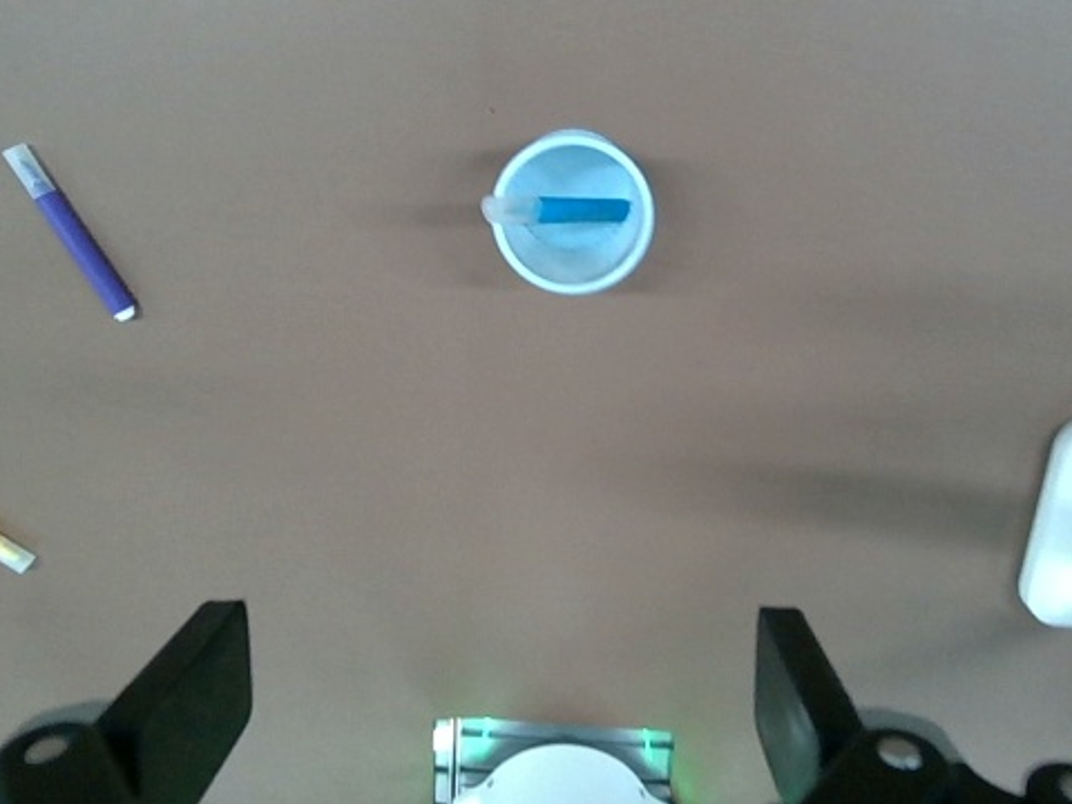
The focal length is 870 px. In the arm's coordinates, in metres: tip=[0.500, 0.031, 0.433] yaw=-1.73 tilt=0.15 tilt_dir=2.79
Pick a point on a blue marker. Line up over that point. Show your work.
Blue marker: pixel (581, 208)
Where the gripper would land: (563, 239)
Offset right in the image ≈ 0.012 m
Offset up in the image ≈ 0.024 m
Image right, in the arm's axes = (cos(yaw), sin(yaw)) = (cos(-1.73), sin(-1.73)) = (-0.159, -0.987)
Image up, in the arm's axes = (-sin(yaw), cos(yaw)) = (0.987, -0.159)
Move = offset right · image right + offset up · image up = 0.012 · (-0.159, -0.987) + 0.024 · (0.987, -0.159) = (0.022, -0.016) m
Target = tip + move = (0.500, 0.031) + (0.022, -0.016) = (0.522, 0.015) m
Distance to move = √(0.022² + (-0.016)²) = 0.027 m
Lined up to begin with (within 0.02 m)? 0.027 ≥ 0.02, so no
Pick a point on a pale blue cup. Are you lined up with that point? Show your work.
Pale blue cup: pixel (577, 271)
Where the gripper would land: (563, 239)
Offset right in the image ≈ 0.010 m
Offset up in the image ≈ -0.012 m
Image right, in the arm's axes = (cos(yaw), sin(yaw)) = (cos(-1.73), sin(-1.73)) = (-0.159, -0.987)
Image up, in the arm's axes = (-sin(yaw), cos(yaw)) = (0.987, -0.159)
Move = offset right · image right + offset up · image up = 0.010 · (-0.159, -0.987) + (-0.012) · (0.987, -0.159) = (-0.013, -0.008) m
Target = tip + move = (0.500, 0.031) + (-0.013, -0.008) = (0.487, 0.023) m
Distance to move = √((-0.013)² + (-0.008)²) = 0.015 m
Lined up (within 0.02 m)? 0.015 < 0.02, so yes
